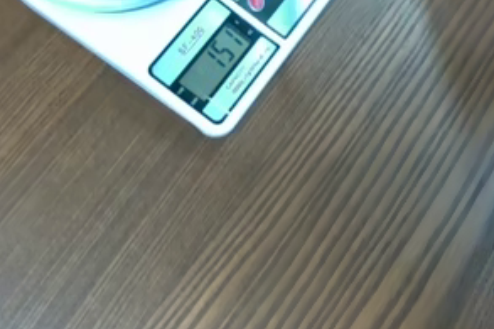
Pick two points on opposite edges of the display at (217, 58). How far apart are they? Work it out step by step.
True size: about 4.9 cm
Edge pixels: (192, 91), (239, 32)
Apparent size = sqrt((239 - 192)^2 + (91 - 32)^2) = 75 px
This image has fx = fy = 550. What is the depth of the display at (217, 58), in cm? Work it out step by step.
Distance = focal length * true size / apparent size = 550 * 4.9 / 75 = 35.9 cm
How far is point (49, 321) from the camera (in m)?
0.30
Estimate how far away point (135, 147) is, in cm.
33.5
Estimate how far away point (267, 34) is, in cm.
35.0
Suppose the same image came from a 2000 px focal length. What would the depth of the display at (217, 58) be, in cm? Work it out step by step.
Distance = focal length * true size / apparent size = 2000 * 4.9 / 75 = 130.7 cm
